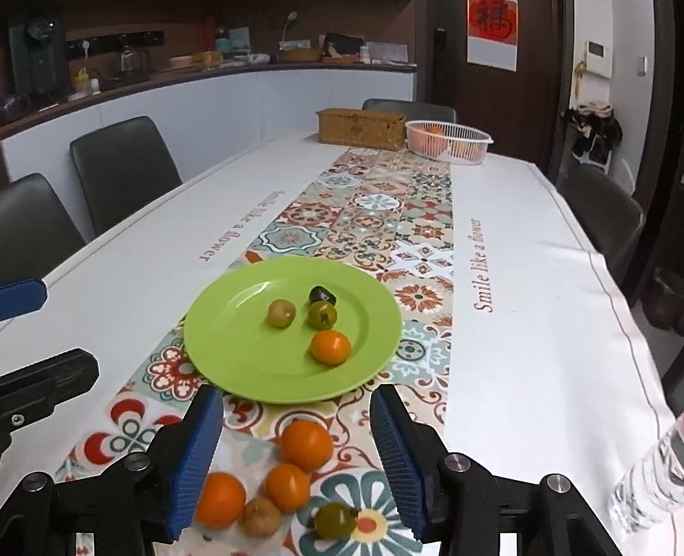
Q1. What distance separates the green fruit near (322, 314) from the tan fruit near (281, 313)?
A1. 4.2 centimeters

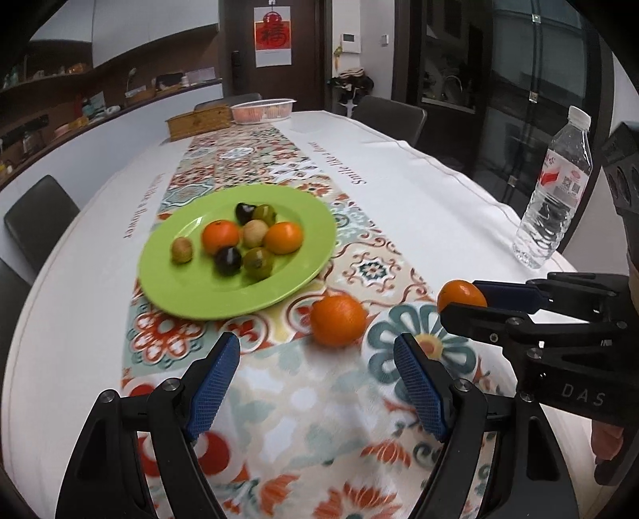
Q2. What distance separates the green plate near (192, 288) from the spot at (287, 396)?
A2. 13.0 centimeters

